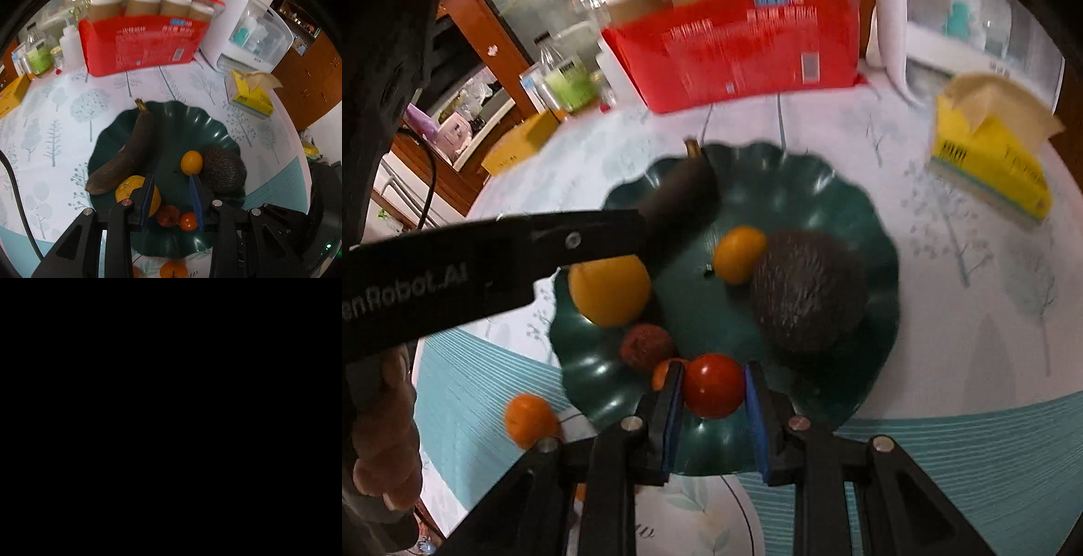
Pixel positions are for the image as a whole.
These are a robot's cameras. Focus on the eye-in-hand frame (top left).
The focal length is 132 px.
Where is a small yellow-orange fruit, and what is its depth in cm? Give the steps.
Pixel: (191, 162)
Edges: (180, 165), (202, 160)
Apparent size = √((202 - 180)² + (165 - 160)²) = 23 px
Actual size ≈ 3.2 cm
Distance = focal length × actual size / apparent size = 132 × 3.2 / 23 = 18.4 cm
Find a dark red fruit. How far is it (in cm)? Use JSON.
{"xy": [168, 216], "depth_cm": 14.2}
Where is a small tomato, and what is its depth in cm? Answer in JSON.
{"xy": [188, 221], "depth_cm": 14.6}
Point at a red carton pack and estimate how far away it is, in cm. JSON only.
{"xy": [141, 40], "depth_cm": 18.9}
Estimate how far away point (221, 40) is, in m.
0.236
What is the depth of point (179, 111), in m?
0.216
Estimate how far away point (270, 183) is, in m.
0.227
